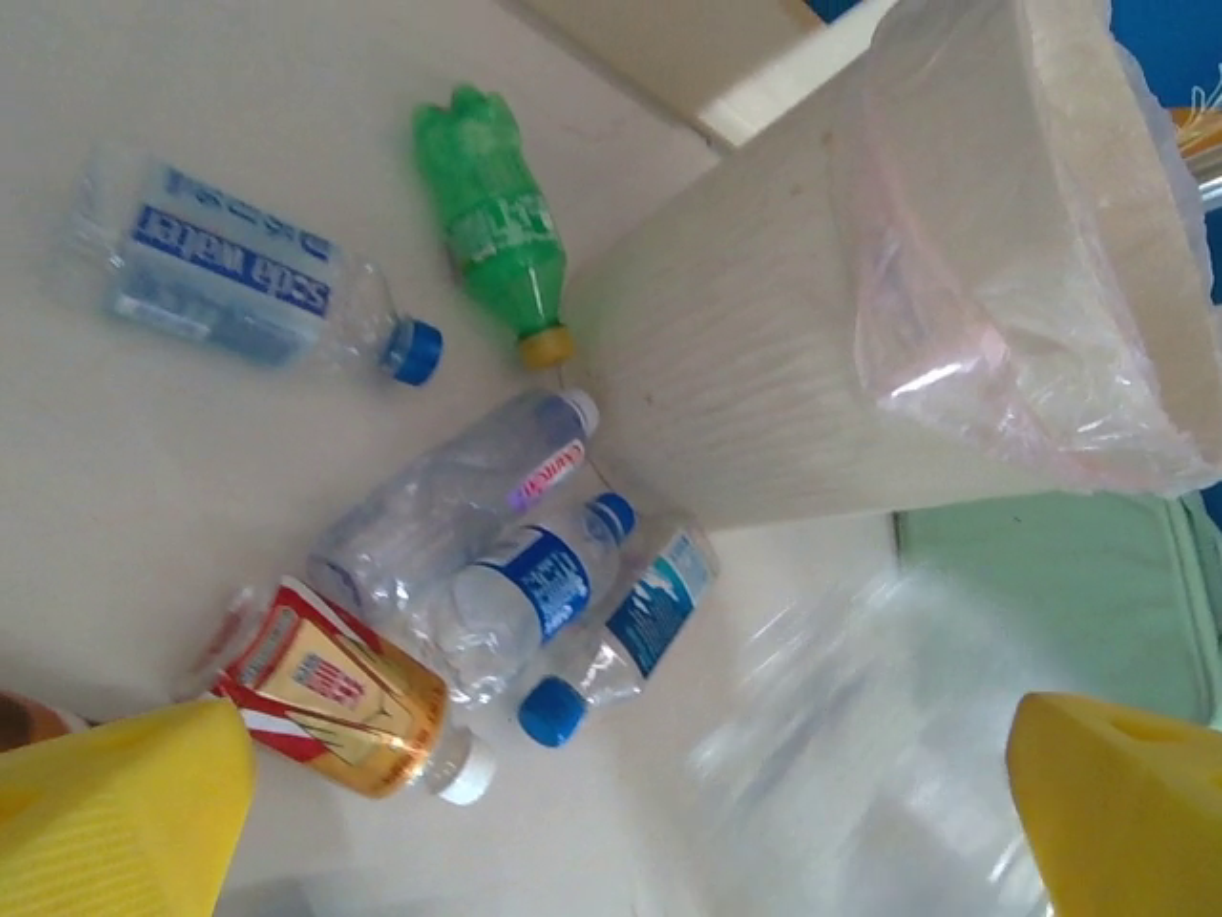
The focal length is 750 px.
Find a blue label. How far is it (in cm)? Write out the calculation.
Pixel: (537, 562)
Opposite edges: (509, 541), (576, 615)
Span in the image = √((576 − 509)² + (615 − 541)²) = 100 px
True span ≈ 5.0 cm
Distance = focal length × true span / span in the image = 750 × 5.0 / 100 = 37.5 cm
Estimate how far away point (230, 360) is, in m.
0.35
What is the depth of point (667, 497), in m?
0.47
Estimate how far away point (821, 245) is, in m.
0.33
